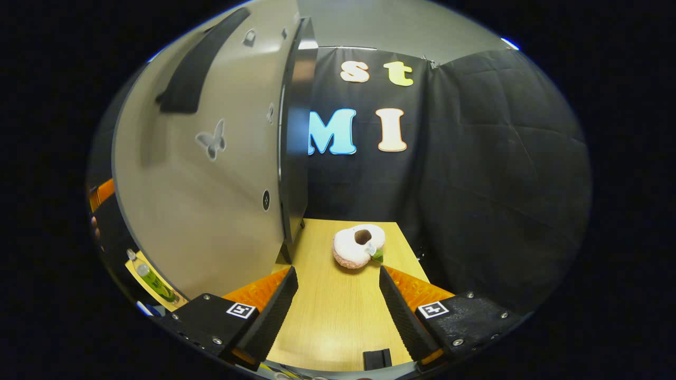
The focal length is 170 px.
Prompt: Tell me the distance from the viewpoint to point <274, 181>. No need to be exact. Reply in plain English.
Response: Point <274, 181> has a depth from the camera of 348 mm.

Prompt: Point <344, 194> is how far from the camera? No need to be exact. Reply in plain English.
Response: The z-distance from the camera to point <344, 194> is 885 mm.

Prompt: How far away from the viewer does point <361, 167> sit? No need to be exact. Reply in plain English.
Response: From the lens, point <361, 167> is about 865 mm away.

